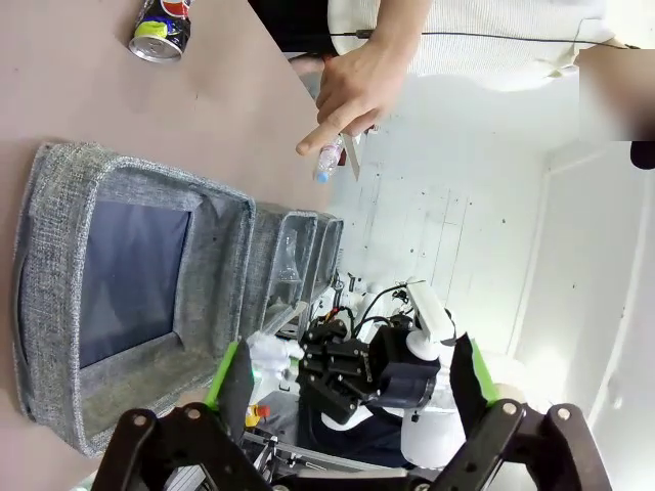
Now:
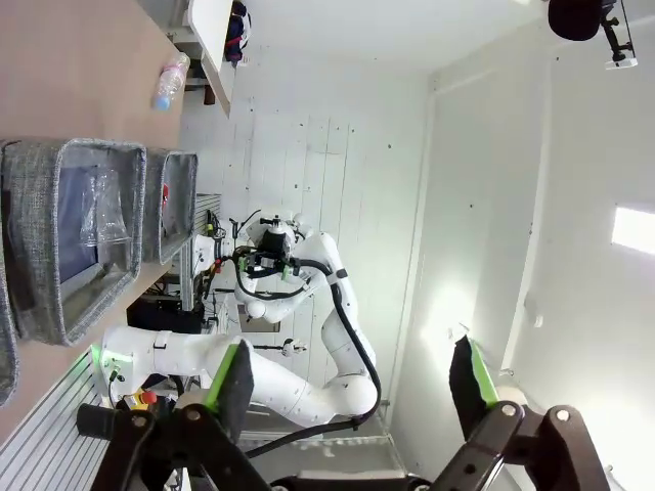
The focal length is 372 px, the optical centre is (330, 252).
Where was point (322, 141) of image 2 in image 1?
[441, 211]
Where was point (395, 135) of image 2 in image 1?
[510, 211]
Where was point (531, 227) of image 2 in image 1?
[623, 311]
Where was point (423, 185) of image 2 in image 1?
[532, 262]
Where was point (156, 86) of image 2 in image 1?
[317, 162]
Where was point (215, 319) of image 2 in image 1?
hidden
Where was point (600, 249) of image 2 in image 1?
out of view
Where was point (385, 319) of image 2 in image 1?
hidden
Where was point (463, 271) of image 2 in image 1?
[558, 349]
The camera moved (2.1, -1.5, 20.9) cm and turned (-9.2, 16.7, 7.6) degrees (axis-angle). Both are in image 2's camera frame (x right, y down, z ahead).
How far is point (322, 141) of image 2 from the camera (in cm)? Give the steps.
Same point in image 1: (441, 211)
Lens distortion: small
Without the rotation = (441, 211) rotated by (9.2, -16.7, -7.6) degrees = (321, 144)
Shift in y = 144 - 141 = 3 px, too small to triangulate
Depth by eye: about 361.5 cm
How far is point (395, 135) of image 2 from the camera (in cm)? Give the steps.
Same point in image 1: (510, 211)
Lens distortion: too large to triangulate
Depth by eye: about 369.7 cm
